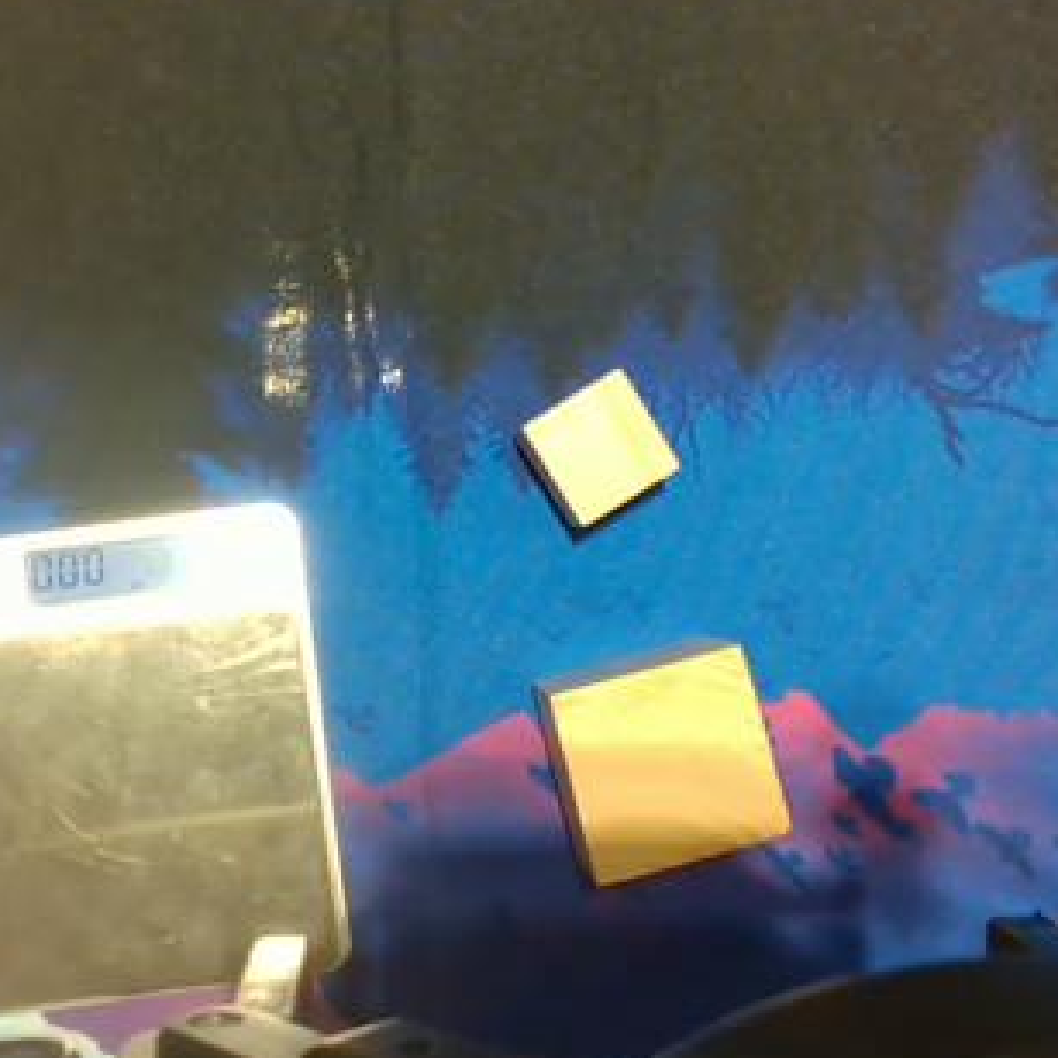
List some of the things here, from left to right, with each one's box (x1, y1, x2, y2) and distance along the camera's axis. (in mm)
- wooden block: [520, 369, 679, 527], 395 mm
- wooden block: [538, 638, 793, 886], 378 mm

